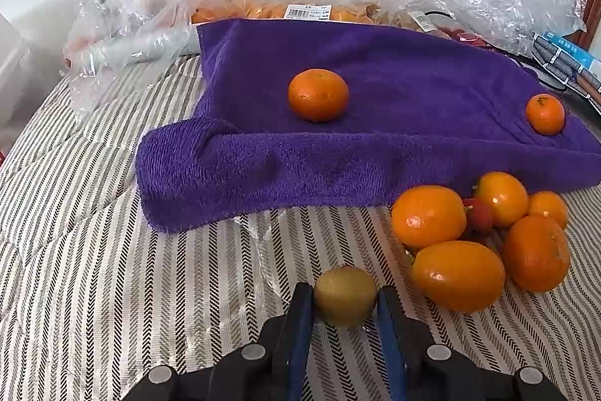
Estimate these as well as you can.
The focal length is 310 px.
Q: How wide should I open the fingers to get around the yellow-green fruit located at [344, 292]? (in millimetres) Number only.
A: 23
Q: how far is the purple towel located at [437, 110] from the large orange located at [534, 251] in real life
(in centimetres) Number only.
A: 15.5
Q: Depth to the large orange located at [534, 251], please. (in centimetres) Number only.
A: 13.0
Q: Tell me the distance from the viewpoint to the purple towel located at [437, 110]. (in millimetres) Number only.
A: 242
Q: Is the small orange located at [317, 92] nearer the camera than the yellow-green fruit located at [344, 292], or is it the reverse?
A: yellow-green fruit
